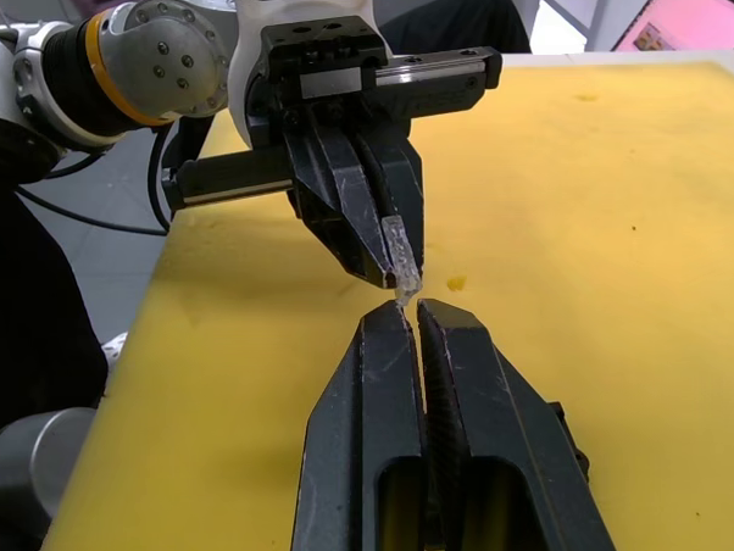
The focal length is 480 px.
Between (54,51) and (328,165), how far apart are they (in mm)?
204

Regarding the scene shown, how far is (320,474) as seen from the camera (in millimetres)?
61

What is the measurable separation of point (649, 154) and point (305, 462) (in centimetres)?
40.4

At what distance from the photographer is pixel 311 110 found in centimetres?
15.0

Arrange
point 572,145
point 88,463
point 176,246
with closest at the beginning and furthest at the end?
point 88,463 → point 176,246 → point 572,145

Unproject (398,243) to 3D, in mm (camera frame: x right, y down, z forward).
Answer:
(8, -8, 117)

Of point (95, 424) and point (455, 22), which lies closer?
point (95, 424)

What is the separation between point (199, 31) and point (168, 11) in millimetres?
16

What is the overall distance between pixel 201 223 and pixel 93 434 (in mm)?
147

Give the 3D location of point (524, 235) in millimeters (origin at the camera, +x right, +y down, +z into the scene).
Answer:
(101, -25, 303)

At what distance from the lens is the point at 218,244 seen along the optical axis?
30.0 cm

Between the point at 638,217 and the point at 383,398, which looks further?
the point at 638,217

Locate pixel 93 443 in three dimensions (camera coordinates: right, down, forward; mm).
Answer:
(-120, 74, 209)

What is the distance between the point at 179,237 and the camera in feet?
1.00

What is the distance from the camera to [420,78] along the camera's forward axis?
15.4 cm

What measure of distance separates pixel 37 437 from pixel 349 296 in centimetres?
24.3

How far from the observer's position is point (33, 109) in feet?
0.84

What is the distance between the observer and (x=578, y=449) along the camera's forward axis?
0.668 feet

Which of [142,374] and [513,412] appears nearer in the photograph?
[513,412]

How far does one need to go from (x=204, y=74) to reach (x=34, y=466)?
27.6 centimetres

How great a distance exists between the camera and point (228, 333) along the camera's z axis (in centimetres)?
24.9

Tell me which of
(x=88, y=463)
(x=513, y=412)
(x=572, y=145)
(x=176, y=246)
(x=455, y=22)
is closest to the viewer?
(x=513, y=412)

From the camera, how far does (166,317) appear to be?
0.849 feet
